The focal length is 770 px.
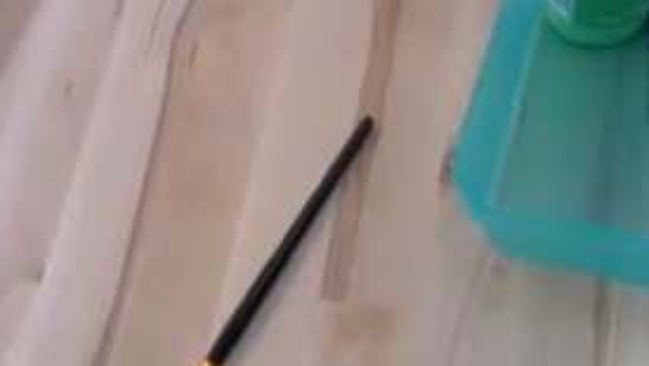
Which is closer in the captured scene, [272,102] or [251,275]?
[251,275]

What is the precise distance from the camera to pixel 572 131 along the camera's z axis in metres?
0.333

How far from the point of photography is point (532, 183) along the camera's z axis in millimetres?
328

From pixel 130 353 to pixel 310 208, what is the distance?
10.1 cm

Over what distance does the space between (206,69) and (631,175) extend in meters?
0.207

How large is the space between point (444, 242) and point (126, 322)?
14.6 centimetres

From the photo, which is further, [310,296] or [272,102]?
[272,102]

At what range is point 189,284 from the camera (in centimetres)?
34.6

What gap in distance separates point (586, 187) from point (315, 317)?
130 mm

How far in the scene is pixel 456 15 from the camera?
370 millimetres

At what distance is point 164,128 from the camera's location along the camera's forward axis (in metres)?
0.382

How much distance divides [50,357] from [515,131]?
23.1 cm

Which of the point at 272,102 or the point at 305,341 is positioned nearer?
the point at 305,341

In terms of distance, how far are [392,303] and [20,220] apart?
18.6 centimetres

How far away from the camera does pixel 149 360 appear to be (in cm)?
33.6

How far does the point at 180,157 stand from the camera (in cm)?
37.4

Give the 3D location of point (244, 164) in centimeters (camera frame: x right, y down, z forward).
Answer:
(-3.6, -0.8, 36.4)

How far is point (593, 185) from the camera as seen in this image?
12.67 inches

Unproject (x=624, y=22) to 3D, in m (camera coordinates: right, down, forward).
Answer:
(0.130, -0.069, 0.328)

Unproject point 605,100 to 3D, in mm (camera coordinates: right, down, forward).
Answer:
(125, -37, 335)

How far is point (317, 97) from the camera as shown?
37.0cm
